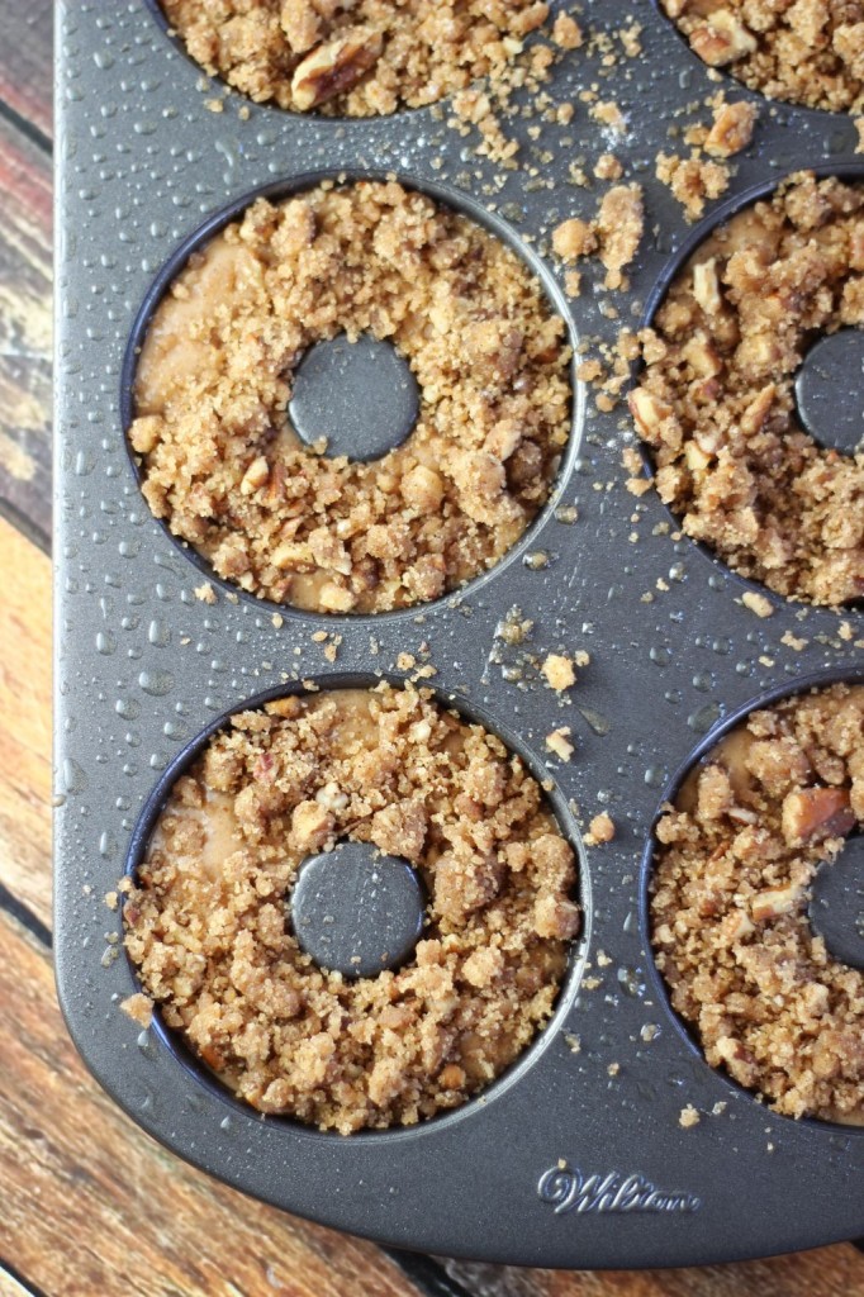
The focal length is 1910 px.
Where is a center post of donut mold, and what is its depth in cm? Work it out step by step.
Location: (357, 910)
Edge pixels: (300, 869), (413, 948)
Apparent size = sqrt((413 - 300)^2 + (948 - 869)^2) = 138 px
Physical size ≈ 2.5 cm
Depth = focal length * physical size / apparent size = 1910 * 2.5 / 138 = 34.6 cm
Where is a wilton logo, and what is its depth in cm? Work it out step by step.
Location: (608, 1193)
Edge pixels: (537, 1186), (701, 1202)
Apparent size = sqrt((701 - 537)^2 + (1202 - 1186)^2) = 165 px
Physical size ≈ 2.9 cm
Depth = focal length * physical size / apparent size = 1910 * 2.9 / 165 = 33.6 cm
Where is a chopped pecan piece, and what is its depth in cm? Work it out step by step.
Location: (335, 67)
Edge pixels: (293, 100), (379, 33)
Apparent size = sqrt((379 - 293)^2 + (100 - 33)^2) = 109 px
Physical size ≈ 2.0 cm
Depth = focal length * physical size / apparent size = 1910 * 2.0 / 109 = 35.0 cm
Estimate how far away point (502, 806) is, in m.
0.349
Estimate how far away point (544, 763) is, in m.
0.349
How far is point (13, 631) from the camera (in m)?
0.393
